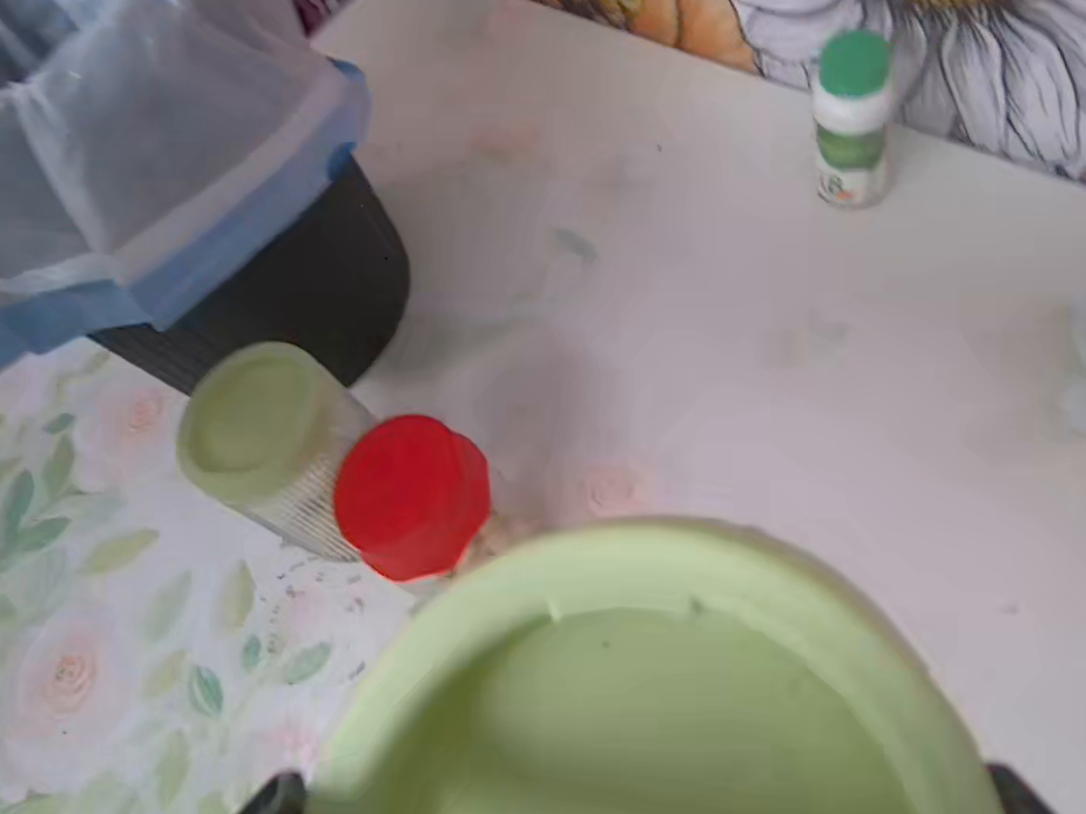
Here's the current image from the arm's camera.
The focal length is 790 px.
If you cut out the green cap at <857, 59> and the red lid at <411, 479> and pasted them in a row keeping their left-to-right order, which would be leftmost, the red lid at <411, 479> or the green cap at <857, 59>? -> the red lid
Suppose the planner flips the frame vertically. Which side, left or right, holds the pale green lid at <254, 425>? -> left
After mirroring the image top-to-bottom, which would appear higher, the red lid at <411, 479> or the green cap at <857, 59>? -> the red lid
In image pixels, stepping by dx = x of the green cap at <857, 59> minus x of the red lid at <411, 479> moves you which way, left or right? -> right
